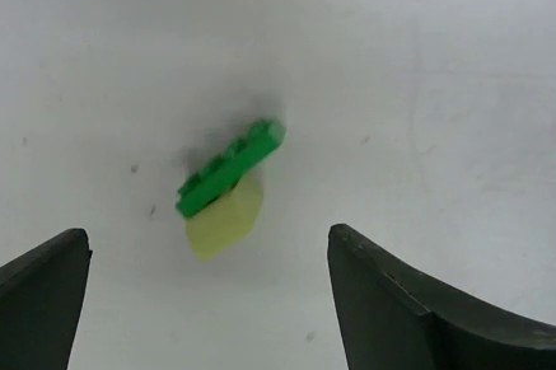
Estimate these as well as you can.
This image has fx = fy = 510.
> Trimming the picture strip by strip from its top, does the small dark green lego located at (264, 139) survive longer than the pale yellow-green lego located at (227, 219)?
no
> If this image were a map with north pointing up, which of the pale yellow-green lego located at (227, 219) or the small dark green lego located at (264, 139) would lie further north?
the small dark green lego
